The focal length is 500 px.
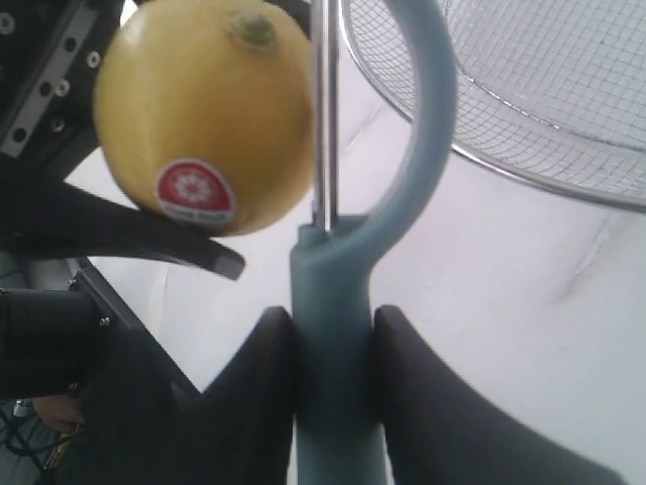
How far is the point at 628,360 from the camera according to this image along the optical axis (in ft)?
0.847

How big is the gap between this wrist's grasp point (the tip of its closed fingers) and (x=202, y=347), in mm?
319

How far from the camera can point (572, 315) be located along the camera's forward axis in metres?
0.276

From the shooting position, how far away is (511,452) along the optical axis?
0.063 metres

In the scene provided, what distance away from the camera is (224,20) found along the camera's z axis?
0.096 m

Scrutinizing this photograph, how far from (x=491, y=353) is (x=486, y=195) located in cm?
9.6

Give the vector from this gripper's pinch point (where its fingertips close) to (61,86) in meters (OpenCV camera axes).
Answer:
(-0.078, -0.073, 0.027)

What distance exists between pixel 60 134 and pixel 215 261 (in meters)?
0.076

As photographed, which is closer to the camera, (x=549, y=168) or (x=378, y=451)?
(x=378, y=451)

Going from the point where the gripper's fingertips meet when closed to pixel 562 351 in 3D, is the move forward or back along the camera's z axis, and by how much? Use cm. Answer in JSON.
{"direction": "forward", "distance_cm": 15.5}

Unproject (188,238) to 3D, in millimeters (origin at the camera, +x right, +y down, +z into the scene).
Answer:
(-31, 4, 114)

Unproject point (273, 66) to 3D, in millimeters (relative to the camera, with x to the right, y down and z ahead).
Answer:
(-10, -31, 100)

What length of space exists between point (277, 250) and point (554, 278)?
0.656 ft

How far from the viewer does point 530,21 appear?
319 mm

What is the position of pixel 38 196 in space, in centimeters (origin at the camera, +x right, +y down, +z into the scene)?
(-6.4, -0.6, 11.4)

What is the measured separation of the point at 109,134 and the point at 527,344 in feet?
0.847

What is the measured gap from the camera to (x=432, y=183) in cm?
10.0

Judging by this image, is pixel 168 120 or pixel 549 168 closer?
pixel 168 120

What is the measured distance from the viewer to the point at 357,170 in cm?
36.8

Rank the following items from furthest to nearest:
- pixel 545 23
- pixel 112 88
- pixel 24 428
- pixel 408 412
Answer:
pixel 24 428 → pixel 545 23 → pixel 112 88 → pixel 408 412

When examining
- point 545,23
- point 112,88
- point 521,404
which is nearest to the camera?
point 112,88

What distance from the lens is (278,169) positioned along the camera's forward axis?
4.12 inches

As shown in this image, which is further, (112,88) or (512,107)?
(512,107)

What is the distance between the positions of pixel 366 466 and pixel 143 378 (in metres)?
0.387

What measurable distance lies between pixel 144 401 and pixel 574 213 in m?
0.372

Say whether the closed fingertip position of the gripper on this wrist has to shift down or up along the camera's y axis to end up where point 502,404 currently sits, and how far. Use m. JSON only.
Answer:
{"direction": "down", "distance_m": 0.071}

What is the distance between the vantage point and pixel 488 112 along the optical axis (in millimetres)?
322
